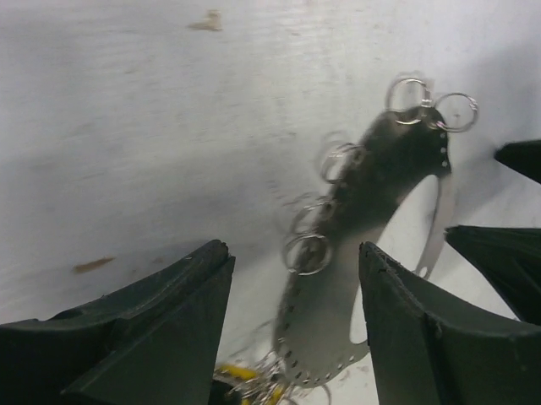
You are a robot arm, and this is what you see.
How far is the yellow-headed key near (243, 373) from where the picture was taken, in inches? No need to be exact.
Estimated at 7 in.
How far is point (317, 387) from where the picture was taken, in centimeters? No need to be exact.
Its depth is about 21 cm.
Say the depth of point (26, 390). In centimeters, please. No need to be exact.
Depth: 5 cm.
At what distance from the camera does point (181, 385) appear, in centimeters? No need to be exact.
10 cm, roughly.
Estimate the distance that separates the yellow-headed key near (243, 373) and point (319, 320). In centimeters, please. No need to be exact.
roughly 5 cm
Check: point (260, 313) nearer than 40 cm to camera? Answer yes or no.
yes
